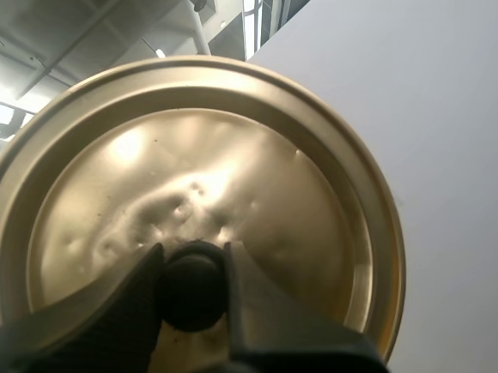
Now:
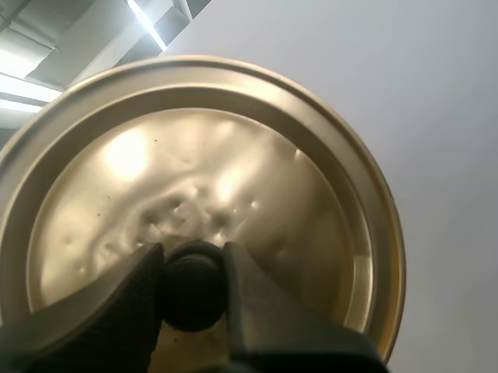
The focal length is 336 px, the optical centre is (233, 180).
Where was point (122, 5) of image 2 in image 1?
[151, 54]
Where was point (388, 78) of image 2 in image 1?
[402, 135]
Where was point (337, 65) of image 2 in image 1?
[354, 123]
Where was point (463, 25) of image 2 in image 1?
[471, 88]
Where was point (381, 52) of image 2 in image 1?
[395, 111]
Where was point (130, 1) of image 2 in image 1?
[158, 51]
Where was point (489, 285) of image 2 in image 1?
out of view
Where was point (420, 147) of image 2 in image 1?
[435, 200]
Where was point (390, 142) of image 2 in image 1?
[406, 195]
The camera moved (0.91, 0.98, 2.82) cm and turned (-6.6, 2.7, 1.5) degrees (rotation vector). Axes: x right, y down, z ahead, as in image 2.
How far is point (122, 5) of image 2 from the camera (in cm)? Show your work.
In image 1: (151, 54)
Lens distortion: small
Corrected for the turn = (151, 54) rotated by (6.6, -2.7, -1.5) degrees = (125, 8)
Shift in x = 125 - 122 = 3 px, too small to triangulate
Depth by eye ≈ 190.9 cm
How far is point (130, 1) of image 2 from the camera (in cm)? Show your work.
In image 1: (158, 51)
Lens distortion: small
Corrected for the turn = (158, 51) rotated by (6.6, -2.7, -1.5) degrees = (133, 5)
Shift in y = 5 - 1 = 4 px, too small to triangulate
Depth by eye ≈ 193.4 cm
